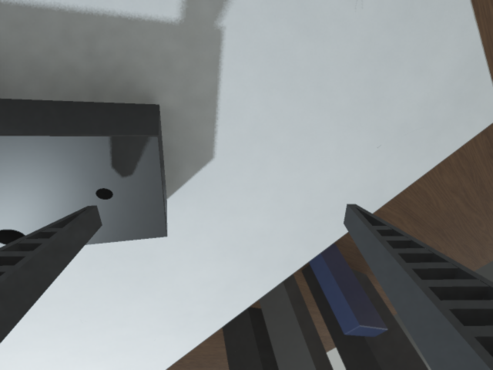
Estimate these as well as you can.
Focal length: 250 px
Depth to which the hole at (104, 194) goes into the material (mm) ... 5
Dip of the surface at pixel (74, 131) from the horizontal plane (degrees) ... 88
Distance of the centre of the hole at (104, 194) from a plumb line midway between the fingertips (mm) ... 52
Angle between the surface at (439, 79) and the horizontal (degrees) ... 0
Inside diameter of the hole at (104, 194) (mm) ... 7
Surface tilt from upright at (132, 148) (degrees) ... 90
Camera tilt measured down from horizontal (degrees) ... 47
